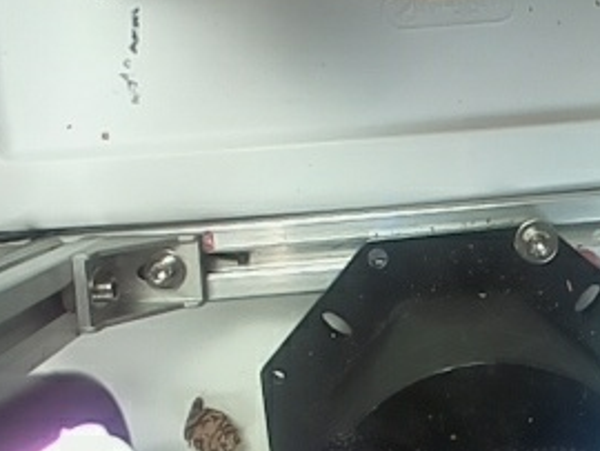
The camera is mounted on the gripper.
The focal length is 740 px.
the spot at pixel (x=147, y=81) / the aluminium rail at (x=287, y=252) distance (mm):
91
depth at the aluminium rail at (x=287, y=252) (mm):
307
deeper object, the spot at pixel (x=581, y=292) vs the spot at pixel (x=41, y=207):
spot at pixel (x=41, y=207)
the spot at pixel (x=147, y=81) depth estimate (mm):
306
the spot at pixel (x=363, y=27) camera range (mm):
290
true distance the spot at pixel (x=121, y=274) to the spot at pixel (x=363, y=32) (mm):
140
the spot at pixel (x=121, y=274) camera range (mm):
311
